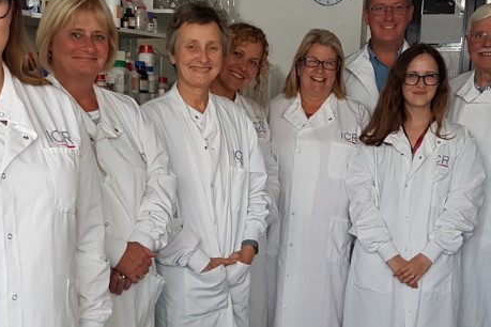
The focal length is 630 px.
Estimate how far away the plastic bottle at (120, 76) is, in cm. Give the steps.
Opposite edges: (118, 59), (121, 93)
True span ≈ 15.8 cm
Span in pixels = √((121 − 118)² + (93 − 59)²) = 34 px
Distance = focal length × true span / span in pixels = 630 × 15.8 / 34 = 292.8 cm
